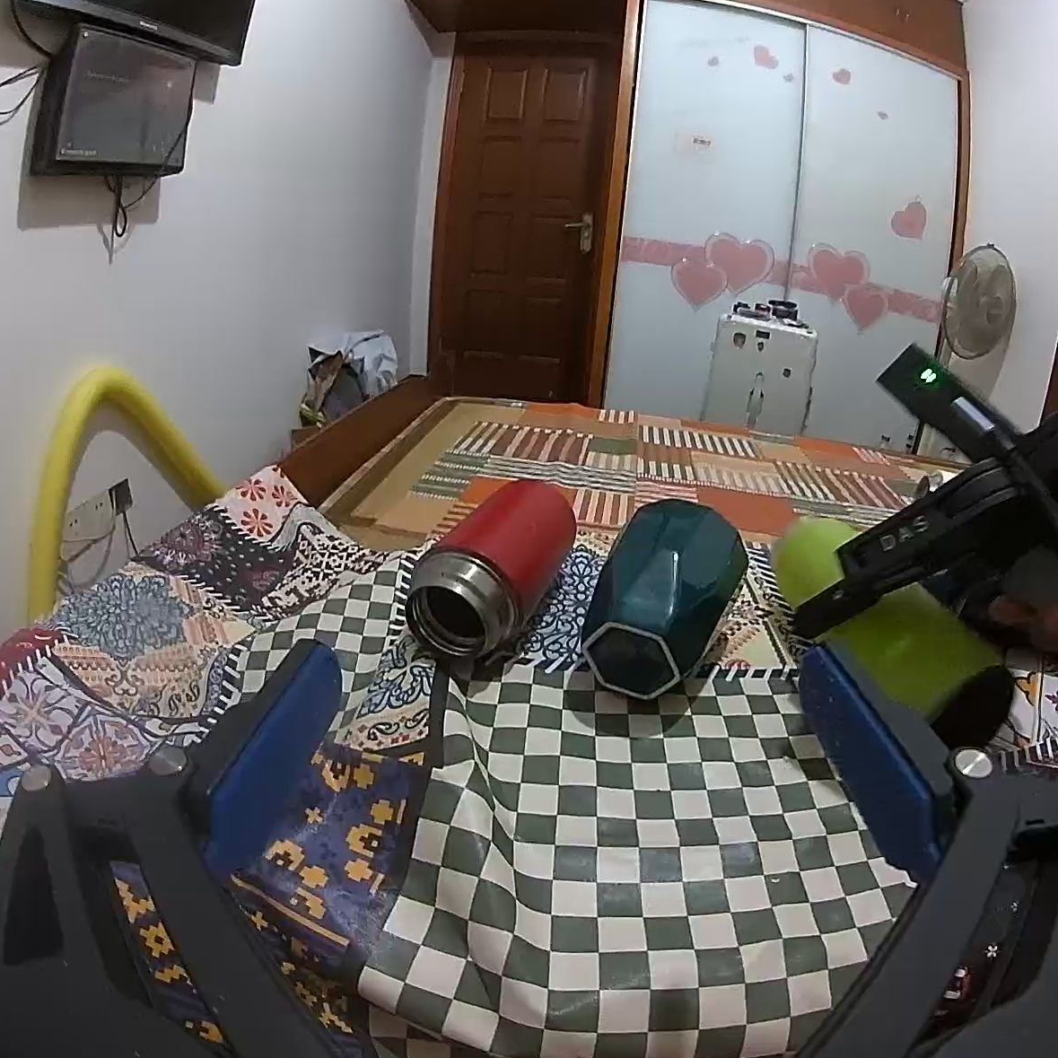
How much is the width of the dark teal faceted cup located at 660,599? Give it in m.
0.060
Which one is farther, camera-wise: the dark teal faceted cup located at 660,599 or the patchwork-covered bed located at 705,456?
patchwork-covered bed
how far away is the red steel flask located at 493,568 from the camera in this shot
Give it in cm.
24.4
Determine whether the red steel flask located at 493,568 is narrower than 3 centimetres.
no
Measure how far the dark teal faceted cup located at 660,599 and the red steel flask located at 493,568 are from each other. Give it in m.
0.075
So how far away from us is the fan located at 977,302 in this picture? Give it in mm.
1416
